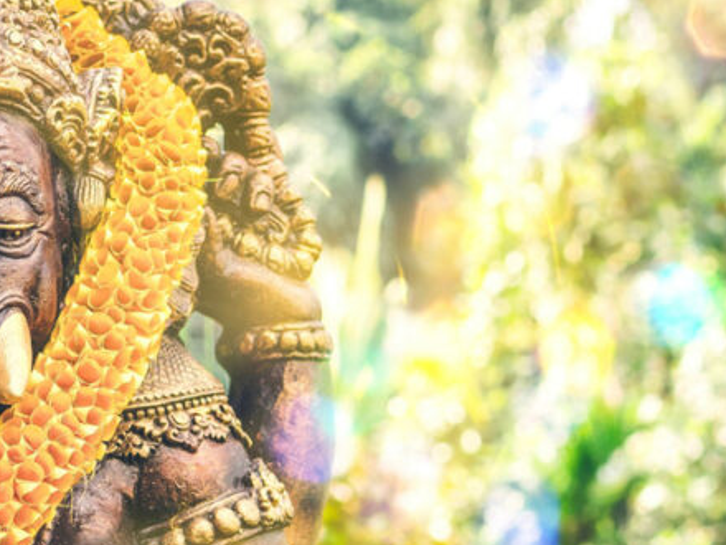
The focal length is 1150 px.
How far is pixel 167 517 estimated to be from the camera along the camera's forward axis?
6.01ft

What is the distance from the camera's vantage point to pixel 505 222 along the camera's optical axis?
8336 mm

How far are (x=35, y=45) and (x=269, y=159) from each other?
1.63 ft

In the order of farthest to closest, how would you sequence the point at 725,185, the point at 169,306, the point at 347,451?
the point at 725,185
the point at 347,451
the point at 169,306

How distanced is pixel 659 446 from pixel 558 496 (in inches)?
56.6

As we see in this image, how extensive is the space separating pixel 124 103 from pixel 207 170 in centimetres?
19

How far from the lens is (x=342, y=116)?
18.9m

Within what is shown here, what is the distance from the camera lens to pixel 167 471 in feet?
6.00

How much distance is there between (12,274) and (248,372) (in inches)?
21.2

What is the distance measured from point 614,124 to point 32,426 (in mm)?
8105

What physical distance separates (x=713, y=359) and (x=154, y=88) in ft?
21.8

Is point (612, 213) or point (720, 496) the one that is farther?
point (612, 213)

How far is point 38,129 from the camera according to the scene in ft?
5.72

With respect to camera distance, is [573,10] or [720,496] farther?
[573,10]

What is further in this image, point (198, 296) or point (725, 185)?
point (725, 185)

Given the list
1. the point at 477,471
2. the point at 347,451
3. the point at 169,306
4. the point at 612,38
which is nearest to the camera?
the point at 169,306

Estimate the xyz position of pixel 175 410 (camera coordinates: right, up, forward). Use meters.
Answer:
(-0.31, -0.23, 1.88)

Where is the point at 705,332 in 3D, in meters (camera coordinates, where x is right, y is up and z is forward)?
(2.31, -0.42, 8.25)

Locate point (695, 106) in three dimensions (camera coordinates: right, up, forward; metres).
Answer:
(4.04, 2.04, 14.98)

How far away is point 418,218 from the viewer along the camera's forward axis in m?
20.2

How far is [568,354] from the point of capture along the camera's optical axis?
7630mm

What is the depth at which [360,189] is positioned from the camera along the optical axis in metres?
18.7

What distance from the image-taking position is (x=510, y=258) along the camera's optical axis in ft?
27.2
